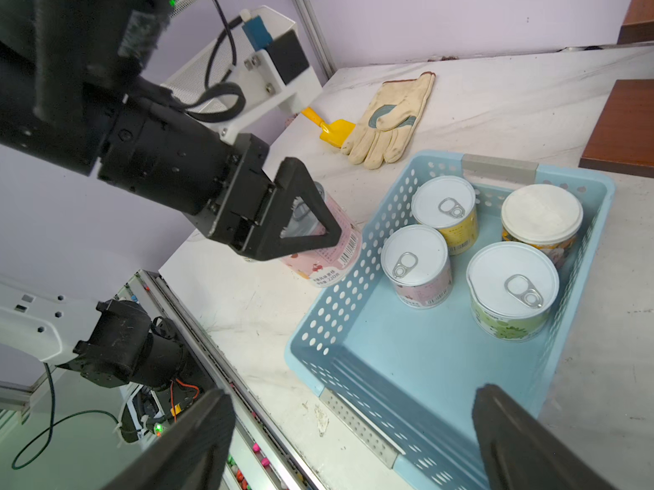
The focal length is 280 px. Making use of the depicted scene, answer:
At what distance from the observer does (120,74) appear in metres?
0.127

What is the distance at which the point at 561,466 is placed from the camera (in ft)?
0.187

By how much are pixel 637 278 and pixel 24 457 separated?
2.987 feet

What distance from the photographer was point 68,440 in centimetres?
50.0

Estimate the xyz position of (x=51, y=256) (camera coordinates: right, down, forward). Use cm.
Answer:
(-52.5, 2.1, 58.8)

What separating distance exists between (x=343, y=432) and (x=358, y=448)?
0.074ft

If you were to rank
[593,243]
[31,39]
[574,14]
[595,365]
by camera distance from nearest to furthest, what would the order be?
[31,39] < [593,243] < [595,365] < [574,14]

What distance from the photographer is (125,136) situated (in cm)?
15.6

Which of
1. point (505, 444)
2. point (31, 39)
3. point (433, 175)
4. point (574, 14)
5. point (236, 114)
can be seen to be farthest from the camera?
point (574, 14)

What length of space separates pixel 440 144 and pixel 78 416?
0.758m

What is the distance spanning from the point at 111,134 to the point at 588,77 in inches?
23.92

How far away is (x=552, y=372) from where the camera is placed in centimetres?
18.6

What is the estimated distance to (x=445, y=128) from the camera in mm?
489

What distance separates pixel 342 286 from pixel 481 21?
0.551 metres

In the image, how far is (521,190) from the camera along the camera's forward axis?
27.4 centimetres

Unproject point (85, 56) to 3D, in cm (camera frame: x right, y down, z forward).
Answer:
(-9.2, -6.8, 11.5)

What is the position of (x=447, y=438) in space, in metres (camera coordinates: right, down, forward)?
(0.115, 0.171, 0.261)

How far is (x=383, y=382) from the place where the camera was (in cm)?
31.4

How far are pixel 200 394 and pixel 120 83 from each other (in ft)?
1.292

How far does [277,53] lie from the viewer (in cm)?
19.8

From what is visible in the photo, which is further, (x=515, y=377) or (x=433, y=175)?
(x=433, y=175)

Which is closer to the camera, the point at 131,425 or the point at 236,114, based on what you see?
the point at 236,114

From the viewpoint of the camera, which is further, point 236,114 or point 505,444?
point 236,114
